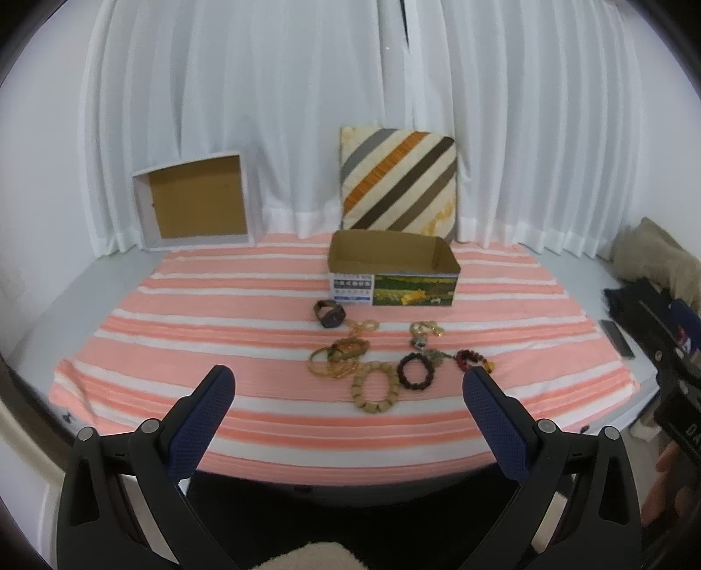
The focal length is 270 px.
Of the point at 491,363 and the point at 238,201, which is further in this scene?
the point at 238,201

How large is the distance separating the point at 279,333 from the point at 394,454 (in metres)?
0.303

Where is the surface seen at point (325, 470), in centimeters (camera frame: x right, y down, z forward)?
(-2.8, 22.6, 28.2)

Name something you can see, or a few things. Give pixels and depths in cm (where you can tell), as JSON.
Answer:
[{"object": "bracelets", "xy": [377, 390]}, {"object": "tray", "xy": [193, 202], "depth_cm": 81.4}, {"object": "cushion", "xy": [399, 182], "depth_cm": 77.4}, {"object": "cloth", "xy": [210, 307], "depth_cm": 55.1}, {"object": "open box", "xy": [393, 276], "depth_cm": 53.3}]

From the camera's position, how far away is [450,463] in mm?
284

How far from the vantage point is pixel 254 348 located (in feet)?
1.505

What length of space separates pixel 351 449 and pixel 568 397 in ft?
1.308

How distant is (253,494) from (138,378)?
0.974 feet

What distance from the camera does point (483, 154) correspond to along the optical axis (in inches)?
28.91

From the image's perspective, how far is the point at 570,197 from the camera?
788 mm

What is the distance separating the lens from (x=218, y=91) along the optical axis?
62.7 cm

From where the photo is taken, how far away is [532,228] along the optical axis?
2.901 feet

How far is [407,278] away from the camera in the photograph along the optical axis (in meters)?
0.536

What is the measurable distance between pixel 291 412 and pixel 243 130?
2.681 feet

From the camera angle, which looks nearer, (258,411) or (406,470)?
(406,470)

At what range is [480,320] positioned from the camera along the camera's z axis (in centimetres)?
53.7

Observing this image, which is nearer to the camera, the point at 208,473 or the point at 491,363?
the point at 208,473

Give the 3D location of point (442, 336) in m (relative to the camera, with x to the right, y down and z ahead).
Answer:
(0.185, 0.091, 0.500)
